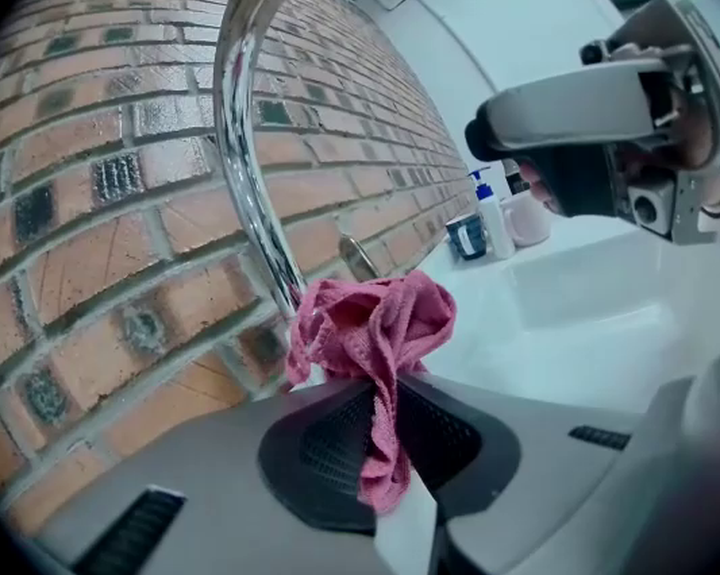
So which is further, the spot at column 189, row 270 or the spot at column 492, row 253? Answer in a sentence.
Comparing the spot at column 492, row 253 and the spot at column 189, row 270, the more distant object is the spot at column 492, row 253.
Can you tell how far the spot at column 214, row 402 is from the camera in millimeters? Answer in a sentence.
The spot at column 214, row 402 appears at a camera distance of 131 millimetres.
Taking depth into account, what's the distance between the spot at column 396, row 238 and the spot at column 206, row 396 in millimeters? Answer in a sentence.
The spot at column 396, row 238 and the spot at column 206, row 396 are 326 millimetres apart.
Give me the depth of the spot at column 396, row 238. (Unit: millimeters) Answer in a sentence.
The distance from the camera to the spot at column 396, row 238 is 341 millimetres.
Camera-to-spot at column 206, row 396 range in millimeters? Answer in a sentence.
Seen from the camera, the spot at column 206, row 396 lies at a depth of 129 millimetres.
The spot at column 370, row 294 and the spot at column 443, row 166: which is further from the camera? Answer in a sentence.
Checking the spot at column 370, row 294 against the spot at column 443, row 166, the farther from the camera turns out to be the spot at column 443, row 166.
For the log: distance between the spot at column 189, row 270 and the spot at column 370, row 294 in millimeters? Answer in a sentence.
The 3D distance between the spot at column 189, row 270 and the spot at column 370, row 294 comes to 146 millimetres.
